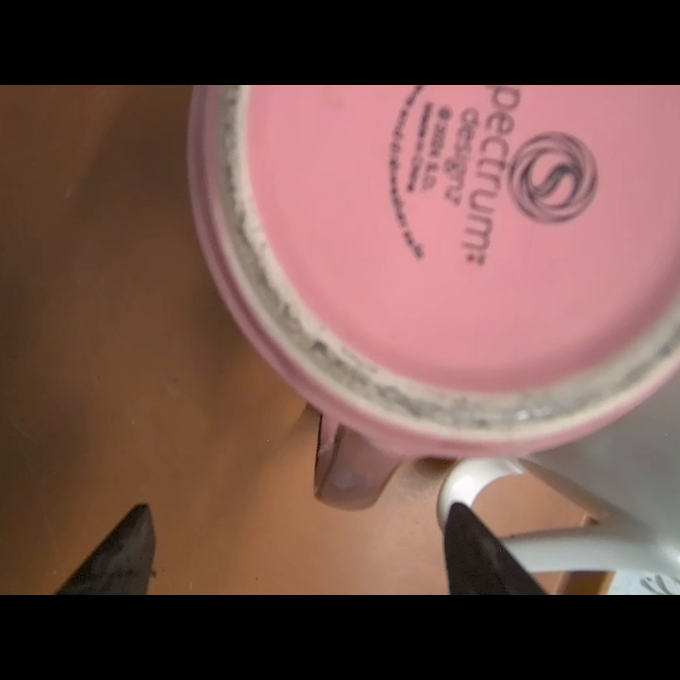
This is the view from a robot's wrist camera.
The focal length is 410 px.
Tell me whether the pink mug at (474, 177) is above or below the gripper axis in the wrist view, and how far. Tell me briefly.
That's 7.5 cm up, gripper frame.

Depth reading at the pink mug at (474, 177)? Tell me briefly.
Somewhere near 6.0 cm.

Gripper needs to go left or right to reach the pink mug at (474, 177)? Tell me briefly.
Should be right.

